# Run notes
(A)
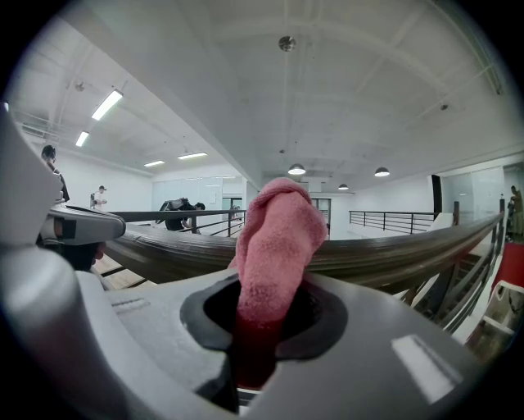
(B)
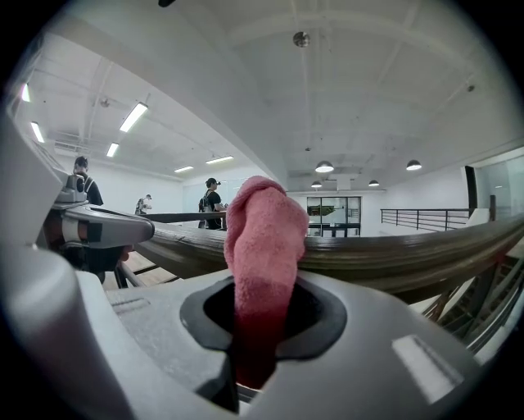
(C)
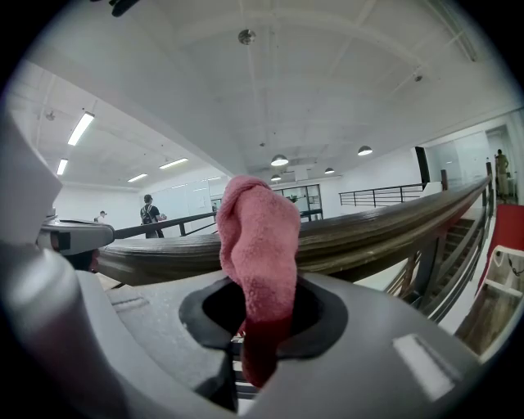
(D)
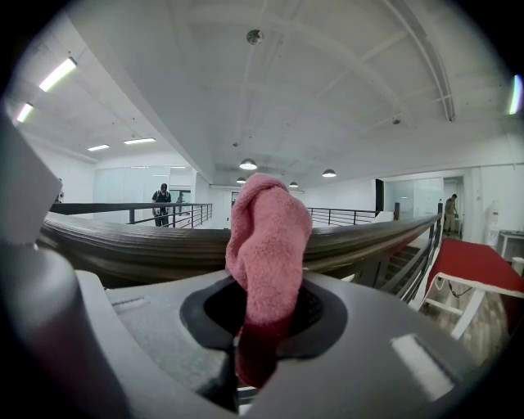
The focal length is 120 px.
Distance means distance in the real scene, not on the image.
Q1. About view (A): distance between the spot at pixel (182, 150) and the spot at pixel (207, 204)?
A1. 2.59 m

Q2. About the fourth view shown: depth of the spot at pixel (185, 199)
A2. 6.69 m

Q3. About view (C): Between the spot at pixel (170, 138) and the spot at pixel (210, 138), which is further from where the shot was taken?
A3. the spot at pixel (210, 138)

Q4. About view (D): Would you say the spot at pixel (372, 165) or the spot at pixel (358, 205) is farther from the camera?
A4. the spot at pixel (358, 205)

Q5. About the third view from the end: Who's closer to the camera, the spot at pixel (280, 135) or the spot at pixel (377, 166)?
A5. the spot at pixel (280, 135)

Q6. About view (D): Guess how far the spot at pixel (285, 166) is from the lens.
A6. 6.52 m

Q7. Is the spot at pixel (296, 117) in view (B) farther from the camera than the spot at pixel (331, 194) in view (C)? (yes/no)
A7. no

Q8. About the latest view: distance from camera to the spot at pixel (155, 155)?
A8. 3.69 m

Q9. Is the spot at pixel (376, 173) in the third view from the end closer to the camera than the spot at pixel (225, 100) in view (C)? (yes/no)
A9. no

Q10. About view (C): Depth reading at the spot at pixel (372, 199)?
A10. 4.56 m

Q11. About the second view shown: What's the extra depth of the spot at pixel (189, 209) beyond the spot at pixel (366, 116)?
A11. 3.59 m

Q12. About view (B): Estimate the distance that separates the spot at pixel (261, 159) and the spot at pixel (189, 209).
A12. 5.33 m

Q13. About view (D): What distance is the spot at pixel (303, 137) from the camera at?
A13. 3.95 m

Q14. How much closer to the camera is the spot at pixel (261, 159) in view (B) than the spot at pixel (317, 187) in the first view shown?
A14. 2.98 m

